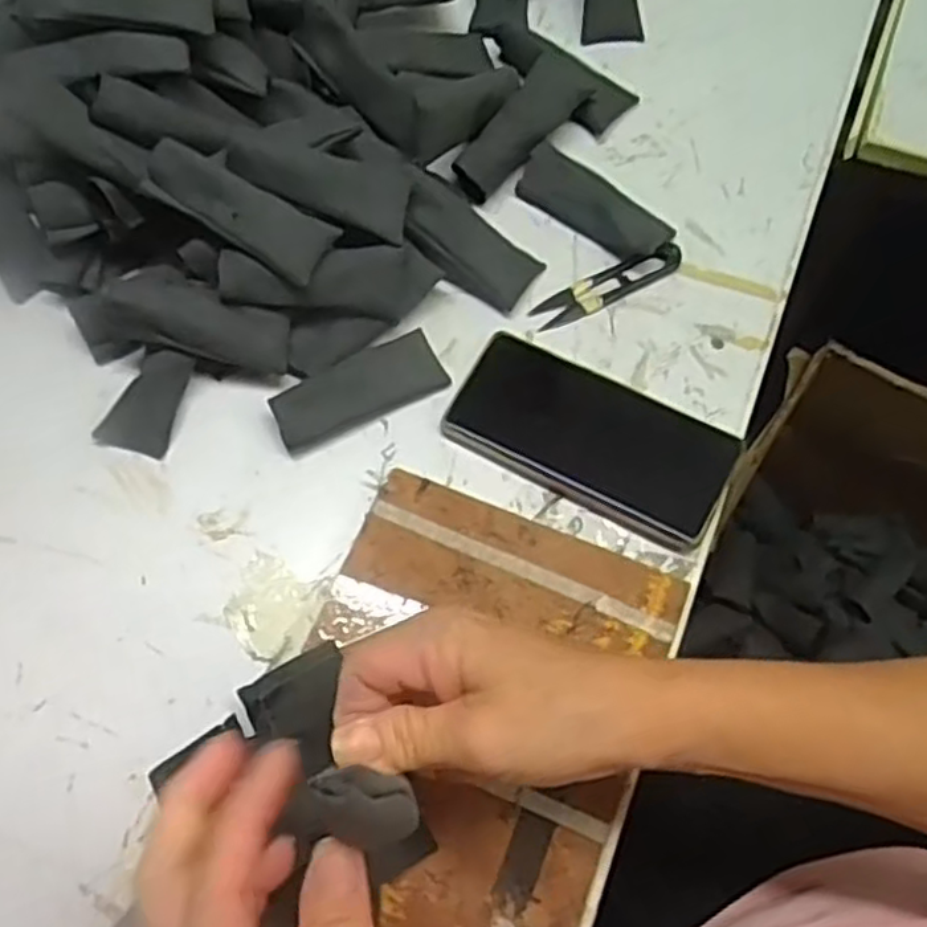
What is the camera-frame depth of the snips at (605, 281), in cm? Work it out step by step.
Opposite edges: (531, 317), (677, 244)
Real size across the line of sight ≈ 10.0 cm
Apparent size = √((677 - 531)² + (317 - 244)²) = 163 px
Focal length ≈ 870 px
Depth = focal length × real size / apparent size = 870 × 10.0 / 163 = 53.4 cm
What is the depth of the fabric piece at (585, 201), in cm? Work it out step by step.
Opposite edges: (527, 160), (661, 247)
Real size across the line of sight ≈ 10.1 cm
Apparent size = √((661 - 527)² + (247 - 160)²) = 160 px
Depth = focal length × real size / apparent size = 870 × 10.1 / 160 = 54.9 cm
